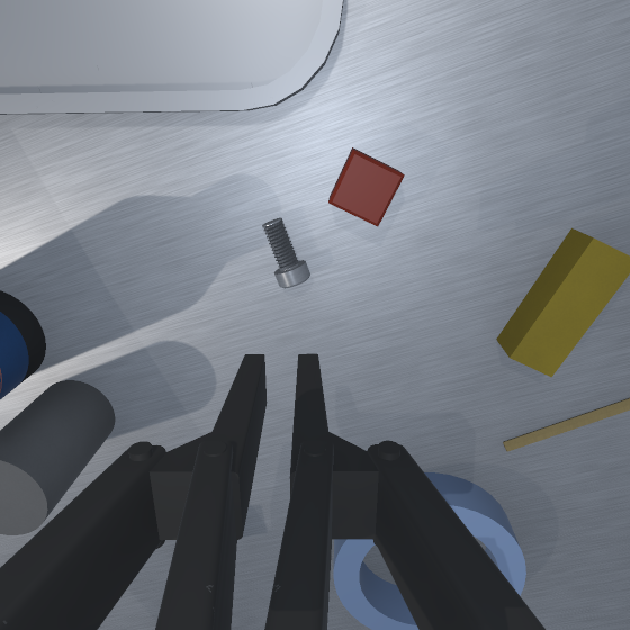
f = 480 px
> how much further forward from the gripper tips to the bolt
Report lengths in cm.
About 7.7 cm, forward only.
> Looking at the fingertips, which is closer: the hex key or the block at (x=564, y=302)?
Closer one's the block.
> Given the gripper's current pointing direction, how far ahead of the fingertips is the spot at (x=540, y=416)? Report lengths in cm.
Roughly 8.2 cm ahead of the tips.
